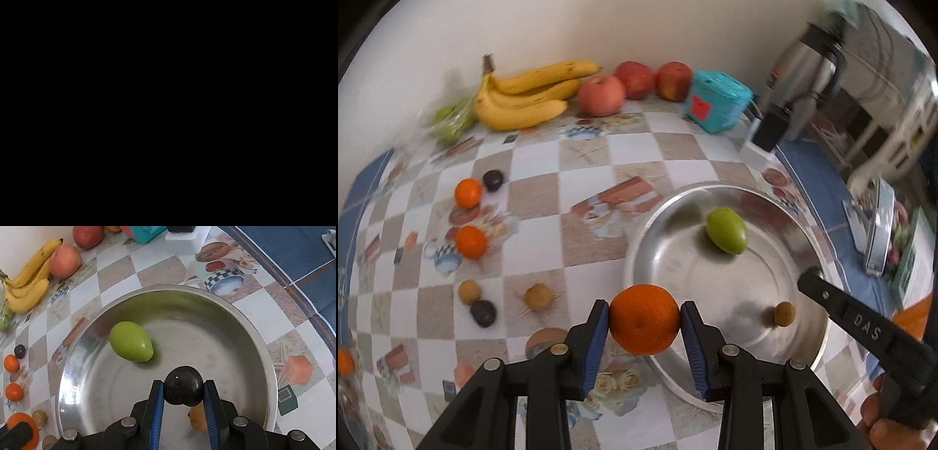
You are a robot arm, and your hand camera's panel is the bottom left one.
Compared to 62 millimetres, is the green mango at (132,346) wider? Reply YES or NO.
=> NO
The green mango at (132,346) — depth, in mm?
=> Approx. 191 millimetres
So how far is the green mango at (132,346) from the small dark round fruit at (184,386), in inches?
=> Approx. 3.8 inches
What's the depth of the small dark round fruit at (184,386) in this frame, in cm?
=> Approx. 11.3 centimetres
